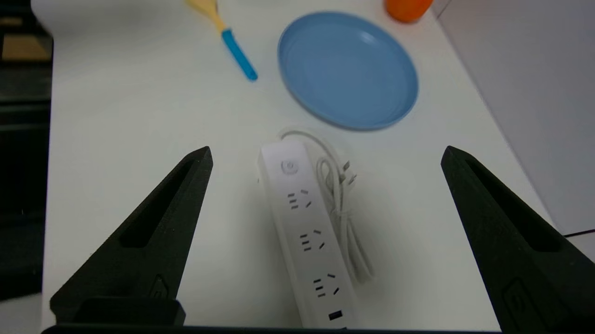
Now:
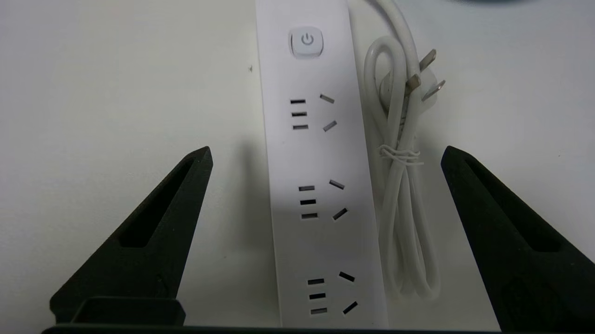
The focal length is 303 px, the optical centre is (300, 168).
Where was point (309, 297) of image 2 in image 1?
[315, 289]
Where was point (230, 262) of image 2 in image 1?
[267, 287]
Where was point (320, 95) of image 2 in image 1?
[301, 190]
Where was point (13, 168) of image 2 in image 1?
hidden
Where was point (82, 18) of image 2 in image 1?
[165, 167]
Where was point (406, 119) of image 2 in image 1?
[342, 195]
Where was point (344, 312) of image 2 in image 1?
[333, 294]
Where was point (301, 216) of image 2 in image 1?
[303, 250]
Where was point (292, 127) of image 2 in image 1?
[291, 208]
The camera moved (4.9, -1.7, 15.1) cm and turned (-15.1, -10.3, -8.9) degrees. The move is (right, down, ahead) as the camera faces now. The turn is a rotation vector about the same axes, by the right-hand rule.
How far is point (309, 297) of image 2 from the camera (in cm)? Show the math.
Same point in image 1: (315, 289)
Lens distortion: small
With the camera's turn undone = (315, 289) rotated by (15.1, 10.3, 8.9) degrees = (356, 210)
Parallax in y = 210 - 297 = -87 px
Pixels from centre = 210 - 168 = 42 px
Depth = (focal length * move down - pixels from centre * move ahead) / parallax = (303 * (-1.7) - 42 * 15.1) / (-87) = (-515.1 - 634.2) / (-87) = -1149.3 / (-87) = 13.2 cm
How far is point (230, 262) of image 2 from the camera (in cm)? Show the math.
Same point in image 1: (267, 287)
Lens distortion: small
With the camera's turn undone = (267, 287) rotated by (15.1, 10.3, 8.9) degrees = (311, 199)
Parallax in x = 311 - 230 = 81 px
Pixels from centre = 311 - 300 = 11 px
Depth = (focal length * move right - pixels from centre * move ahead) / parallax = (303 * 4.9 - 11 * 15.1) / 81 = (1484.7 - 166.1) / 81 = 1318.6 / 81 = 16.3 cm
